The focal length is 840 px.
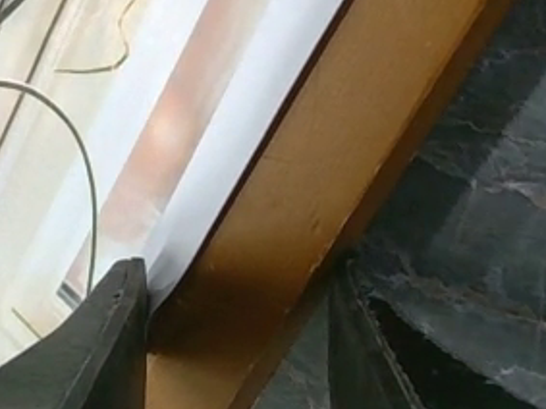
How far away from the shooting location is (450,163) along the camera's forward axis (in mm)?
142

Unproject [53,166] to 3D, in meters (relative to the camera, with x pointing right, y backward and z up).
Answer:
(-0.045, -0.170, 0.008)

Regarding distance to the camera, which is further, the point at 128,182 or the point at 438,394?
the point at 128,182

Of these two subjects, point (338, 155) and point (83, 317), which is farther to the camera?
point (338, 155)

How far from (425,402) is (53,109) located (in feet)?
0.359

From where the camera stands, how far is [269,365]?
0.514ft

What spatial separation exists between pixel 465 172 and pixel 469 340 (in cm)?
3.0

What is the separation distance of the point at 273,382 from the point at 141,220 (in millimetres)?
42

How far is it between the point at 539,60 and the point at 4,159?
0.358 feet

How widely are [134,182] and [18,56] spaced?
3.7 centimetres

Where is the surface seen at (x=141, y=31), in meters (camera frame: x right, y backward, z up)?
(-0.025, -0.155, 0.032)

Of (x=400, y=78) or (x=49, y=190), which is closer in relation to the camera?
(x=400, y=78)

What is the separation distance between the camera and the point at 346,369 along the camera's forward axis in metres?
0.121

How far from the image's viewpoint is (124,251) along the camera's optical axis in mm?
165

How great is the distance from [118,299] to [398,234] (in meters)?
0.055

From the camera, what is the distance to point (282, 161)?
0.144 metres

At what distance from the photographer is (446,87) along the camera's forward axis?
131 mm

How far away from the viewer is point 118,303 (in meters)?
0.117

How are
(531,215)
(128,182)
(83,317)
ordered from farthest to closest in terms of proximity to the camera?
1. (128,182)
2. (531,215)
3. (83,317)

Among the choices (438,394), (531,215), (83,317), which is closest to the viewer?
(438,394)

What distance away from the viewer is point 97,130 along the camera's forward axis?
16.4 centimetres

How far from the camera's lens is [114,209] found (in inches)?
6.48

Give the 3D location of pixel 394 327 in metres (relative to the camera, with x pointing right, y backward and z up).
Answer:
(0.016, -0.109, -0.016)
